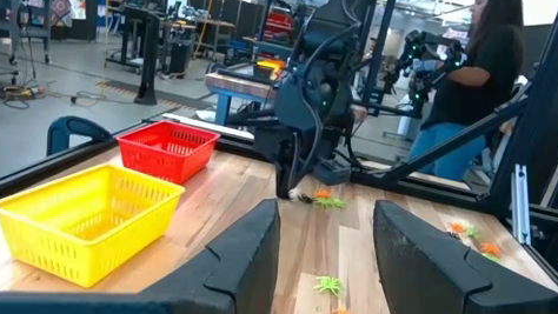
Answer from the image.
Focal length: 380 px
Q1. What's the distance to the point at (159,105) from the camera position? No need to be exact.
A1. The point at (159,105) has a depth from the camera of 4.3 m.

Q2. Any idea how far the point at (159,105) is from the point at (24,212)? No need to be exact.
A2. From the point at (159,105) to the point at (24,212) it is 4.1 m.

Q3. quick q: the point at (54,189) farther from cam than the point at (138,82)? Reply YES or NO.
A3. NO

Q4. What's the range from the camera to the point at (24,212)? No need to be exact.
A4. The camera is separated from the point at (24,212) by 0.4 m.

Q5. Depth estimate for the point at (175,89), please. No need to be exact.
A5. From where the picture was taken, the point at (175,89) is about 4.7 m away.

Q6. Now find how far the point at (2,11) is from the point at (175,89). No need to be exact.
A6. The distance separating the point at (175,89) and the point at (2,11) is roughly 1.8 m.

